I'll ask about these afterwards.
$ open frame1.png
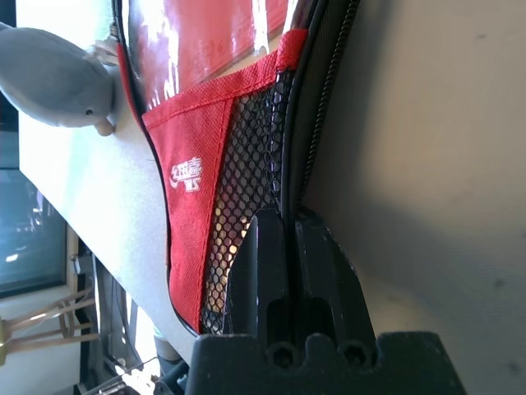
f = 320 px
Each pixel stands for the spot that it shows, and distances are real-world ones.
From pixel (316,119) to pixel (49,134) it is 54.5 cm.
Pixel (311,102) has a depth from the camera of 10.8 cm.
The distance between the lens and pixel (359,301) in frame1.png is 7.8 cm.
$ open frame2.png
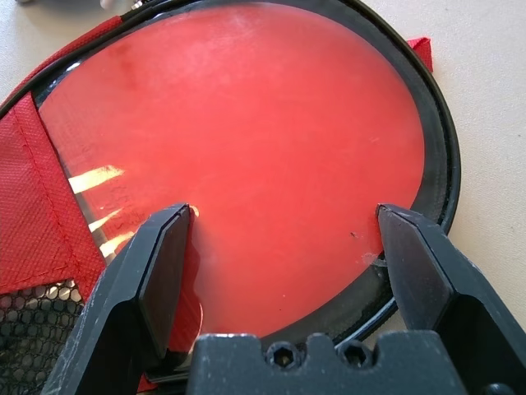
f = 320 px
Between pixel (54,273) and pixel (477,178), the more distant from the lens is pixel (477,178).
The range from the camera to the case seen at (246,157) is 12.8 cm.
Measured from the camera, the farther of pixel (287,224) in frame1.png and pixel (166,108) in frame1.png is pixel (166,108) in frame1.png.
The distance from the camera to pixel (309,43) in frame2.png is 15.4 cm.
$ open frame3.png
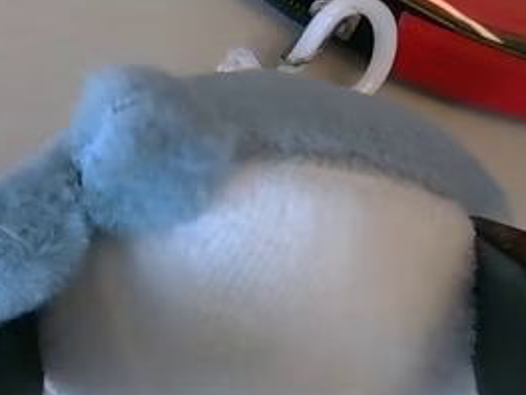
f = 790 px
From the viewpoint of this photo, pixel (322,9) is 19.6 cm away.
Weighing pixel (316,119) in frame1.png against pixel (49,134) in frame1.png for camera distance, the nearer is pixel (316,119) in frame1.png.
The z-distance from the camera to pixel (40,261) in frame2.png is 10.9 cm.
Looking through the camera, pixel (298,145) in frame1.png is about 11.0 cm away.
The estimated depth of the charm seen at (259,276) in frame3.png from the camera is 10.4 cm.
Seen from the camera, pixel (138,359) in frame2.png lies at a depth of 7.9 cm.
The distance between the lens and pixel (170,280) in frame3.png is 10.3 cm.
